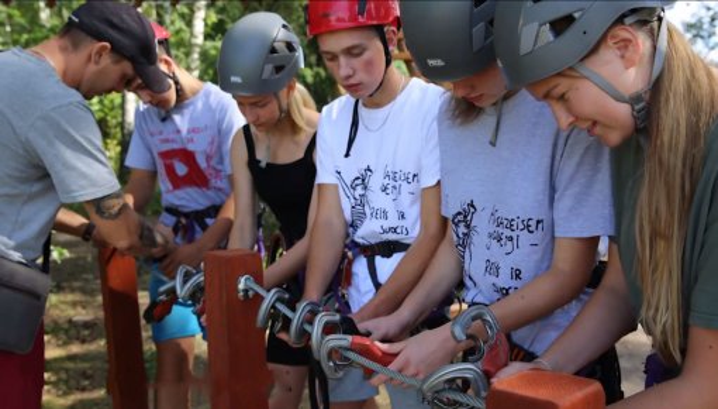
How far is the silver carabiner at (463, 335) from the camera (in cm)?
194.4
